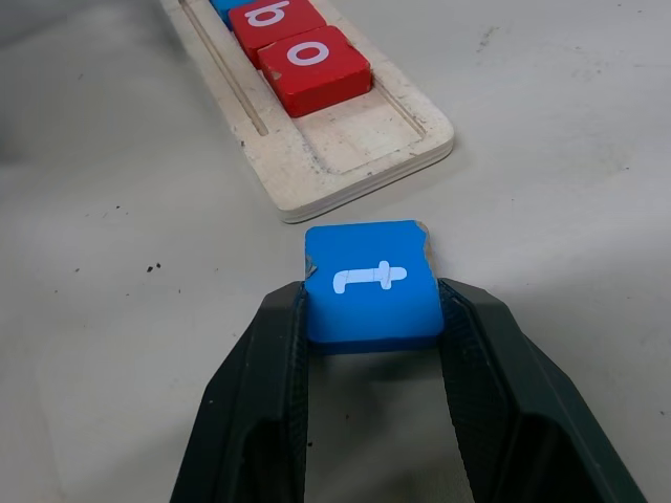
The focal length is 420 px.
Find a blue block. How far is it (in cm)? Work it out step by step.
Position in the image: (373, 299)
Edges: (307, 291), (437, 283)
Apparent size = √((437 - 307)² + (291 - 283)²) = 130 px
Real size ≈ 2.9 cm
Distance = focal length · real size / apparent size = 420 · 2.9 / 130 = 9.4 cm
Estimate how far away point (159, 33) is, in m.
0.173
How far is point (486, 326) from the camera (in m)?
0.072
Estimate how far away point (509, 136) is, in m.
0.131
